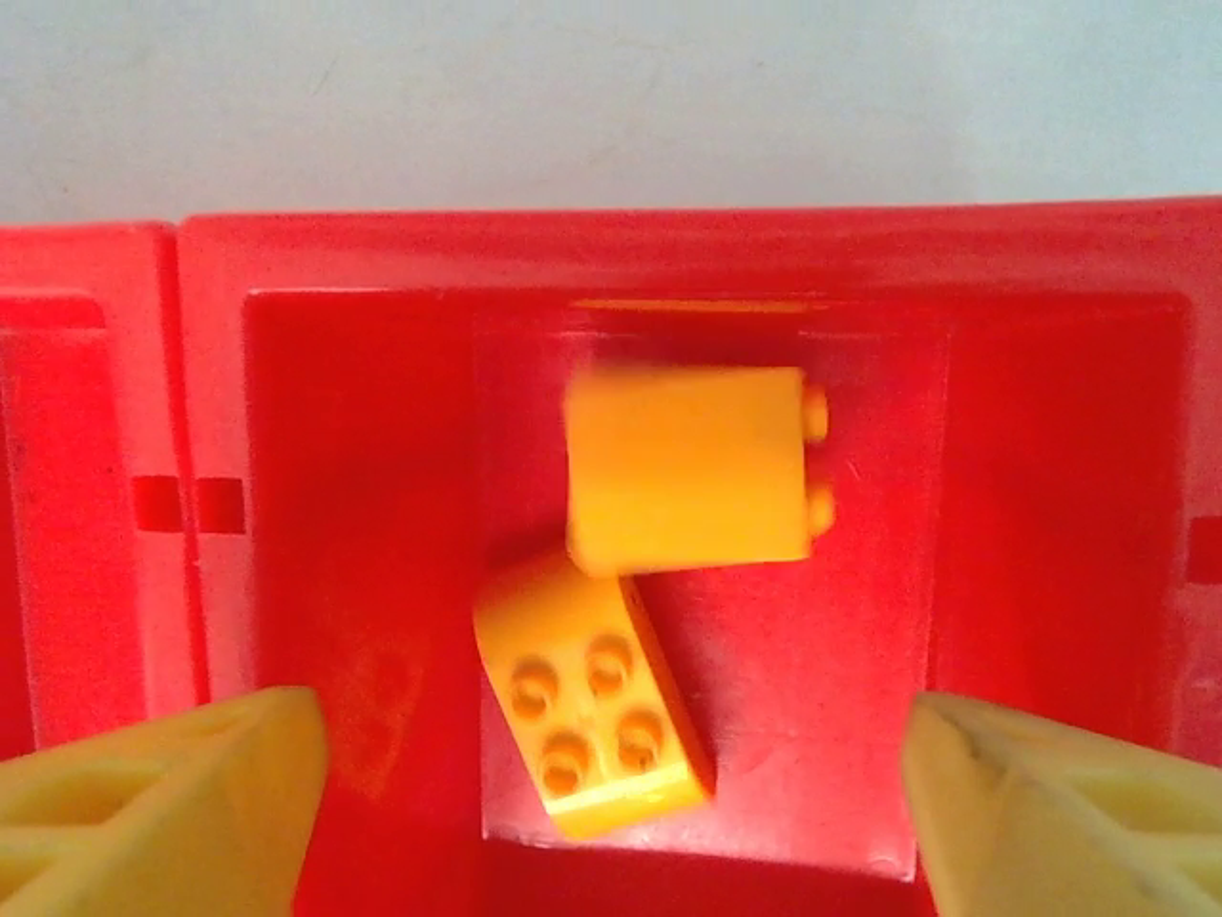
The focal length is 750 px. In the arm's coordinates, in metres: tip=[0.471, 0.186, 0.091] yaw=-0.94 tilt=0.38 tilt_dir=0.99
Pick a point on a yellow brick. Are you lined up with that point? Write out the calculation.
Yellow brick: at (569, 654)
Going straight down, the gripper lands at: (661, 580)
Error right in the image: about -0.014 m
Error up in the image: about -0.008 m
Image right, in the arm's axes = (cos(yaw), sin(yaw)) = (cos(-0.94), sin(-0.94)) = (0.590, -0.808)
Image up, in the arm's axes = (-sin(yaw), cos(yaw)) = (0.808, 0.590)
Move = error right * image right + error up * image up = -0.014 * (0.590, -0.808) + (-0.008) * (0.808, 0.590) = (-0.015, 0.007) m
Target = tip + move = (0.471, 0.186) + (-0.015, 0.007) = (0.456, 0.193) m
Distance to move = sqrt((-0.015)^2 + 0.007^2) = 0.017 m
Lined up (within 0.02 m)? 0.017 < 0.02, so yes
